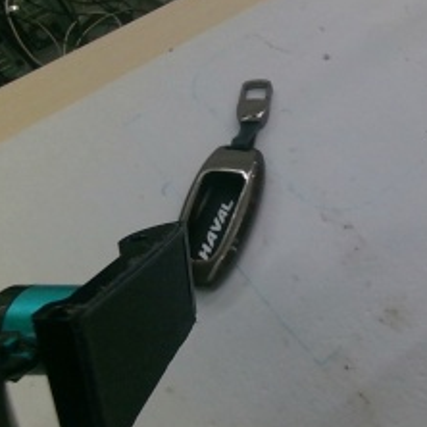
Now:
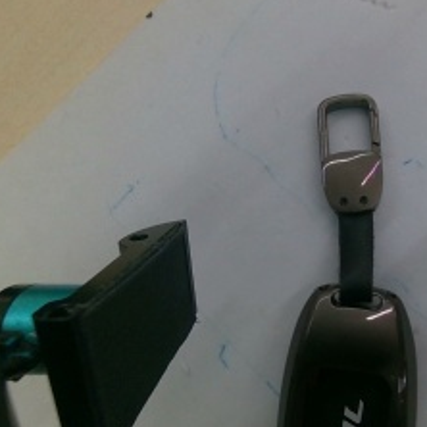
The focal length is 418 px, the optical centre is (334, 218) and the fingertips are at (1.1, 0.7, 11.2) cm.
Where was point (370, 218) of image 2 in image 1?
[258, 128]
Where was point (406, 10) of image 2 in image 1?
[297, 54]
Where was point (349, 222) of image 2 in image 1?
[245, 125]
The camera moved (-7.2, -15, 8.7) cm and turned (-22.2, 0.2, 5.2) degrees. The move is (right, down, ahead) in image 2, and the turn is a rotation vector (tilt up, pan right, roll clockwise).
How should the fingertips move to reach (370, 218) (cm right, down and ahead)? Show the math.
Match in image 1: (258, 128)
Lens distortion: small
With the camera's turn undone = (258, 128) rotated by (22.2, -0.2, -5.2) degrees = (225, -58)
Disparity in y = -58 - 218 = -276 px
Pixels from centre = -58 - 218 = -276 px
Depth = (focal length × move down - pixels from centre × move ahead) / disparity = (418 × (-15) - (-276) × 8.7) / (-276) = (-6270 - (-2401.2)) / (-276) = -3868.8 / (-276) = 14.0 cm
Right of the camera = (x - centre x) × depth / focal length = (370 - 334) × 14.0 / 418 = 1.2 cm
Down from the camera = (y - centre y) × depth / focal length = (218 - 218) × 14.0 / 418 = 0.0 cm
Offset = (right, down, depth) - fingertips = (1.2, 0.0, 14.0) - (1.1, 0.7, 11.2) = (0.1, -0.7, 2.8) cm
Between the fingers? no
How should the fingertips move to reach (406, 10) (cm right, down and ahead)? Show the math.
Match in image 1: (297, 54)
Lens distortion: small
With the camera's turn undone = (297, 54) rotated by (22.2, -0.2, -5.2) degrees = (257, -174)
Disparity in y = -174 - 10 = -184 px
Pixels from centre = -174 - 218 = -392 px
Depth = (focal length × move down - pixels from centre × move ahead) / disparity = (418 × (-15) - (-392) × 8.7) / (-184) = (-6270 - (-3410.4)) / (-184) = -2859.6 / (-184) = 15.5 cm
Right of the camera = (x - centre x) × depth / focal length = (406 - 334) × 15.5 / 418 = 2.7 cm
Down from the camera = (y - centre y) × depth / focal length = (10 - 218) × 15.5 / 418 = -7.7 cm
Offset = (right, down, depth) - fingertips = (2.7, -7.7, 15.5) - (1.1, 0.7, 11.2) = (1.6, -8.4, 4.3) cm
Between the fingers? no
